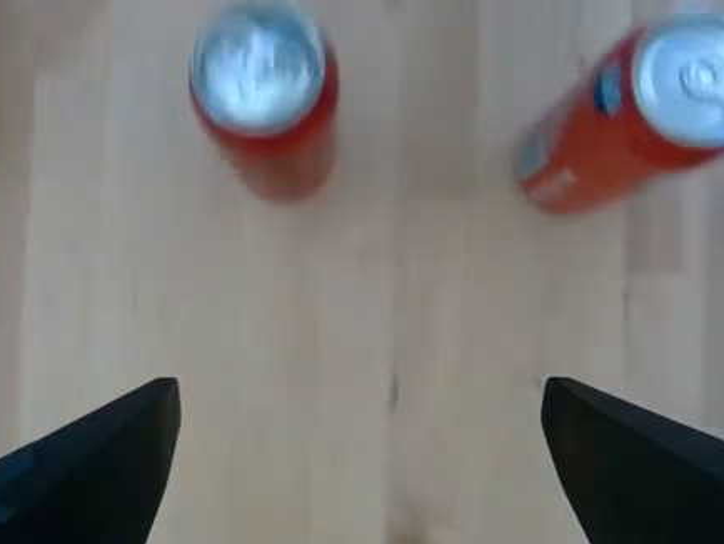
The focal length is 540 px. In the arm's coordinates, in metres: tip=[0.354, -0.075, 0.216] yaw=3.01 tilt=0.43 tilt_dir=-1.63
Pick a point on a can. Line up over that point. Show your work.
Can: pixel (669, 102)
Where the gripper would land: (335, 365)
Offset right in the picture ≈ 0.130 m
Offset up in the picture ≈ 0.106 m
Picture right, in the arm's axes = (cos(yaw), sin(yaw)) = (cos(3.01), sin(3.01)) = (-0.991, 0.131)
Picture up, in the arm's axes = (-sin(yaw), cos(yaw)) = (-0.131, -0.991)
Move = offset right * picture right + offset up * picture up = 0.130 * (-0.991, 0.131) + 0.106 * (-0.131, -0.991) = (-0.143, -0.088) m
Target = tip + move = (0.354, -0.075) + (-0.143, -0.088) = (0.211, -0.163) m
Distance to move = sqrt((-0.143)^2 + (-0.088)^2) = 0.168 m
Lined up before the move (within 0.02 m)? 0.168 >= 0.02, so no
